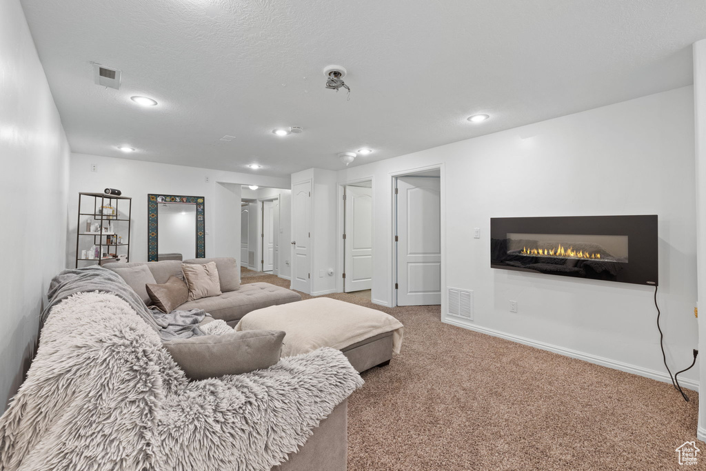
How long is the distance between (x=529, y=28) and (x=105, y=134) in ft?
14.2

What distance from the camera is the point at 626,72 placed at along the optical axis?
7.35 ft

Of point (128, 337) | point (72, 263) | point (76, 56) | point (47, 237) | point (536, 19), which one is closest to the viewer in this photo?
point (128, 337)

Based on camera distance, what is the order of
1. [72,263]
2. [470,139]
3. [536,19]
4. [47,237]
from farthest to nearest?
[72,263] → [470,139] → [47,237] → [536,19]

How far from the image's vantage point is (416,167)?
4.49 metres

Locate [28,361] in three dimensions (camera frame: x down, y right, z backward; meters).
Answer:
(0.79, -2.04, -2.00)

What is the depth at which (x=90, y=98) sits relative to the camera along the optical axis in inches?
107

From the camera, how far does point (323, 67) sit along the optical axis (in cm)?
217

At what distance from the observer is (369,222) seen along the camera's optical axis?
629cm

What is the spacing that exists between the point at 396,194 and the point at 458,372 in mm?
2846

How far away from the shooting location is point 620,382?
2.52 m

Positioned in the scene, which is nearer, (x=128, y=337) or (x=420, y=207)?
(x=128, y=337)

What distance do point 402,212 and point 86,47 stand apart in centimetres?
387

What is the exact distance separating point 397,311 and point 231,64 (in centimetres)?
371

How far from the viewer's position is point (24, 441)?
0.88 metres

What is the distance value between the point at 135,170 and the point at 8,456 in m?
5.12

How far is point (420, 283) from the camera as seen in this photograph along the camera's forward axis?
499cm

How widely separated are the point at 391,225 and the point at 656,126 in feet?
9.98

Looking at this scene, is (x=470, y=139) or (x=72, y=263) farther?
(x=72, y=263)

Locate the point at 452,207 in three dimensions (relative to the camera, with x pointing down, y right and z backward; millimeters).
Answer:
(-361, 1272, -4043)

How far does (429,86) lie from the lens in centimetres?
246

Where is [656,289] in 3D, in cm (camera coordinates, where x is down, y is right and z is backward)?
(43, 243, -254)

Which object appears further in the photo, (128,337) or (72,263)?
(72,263)
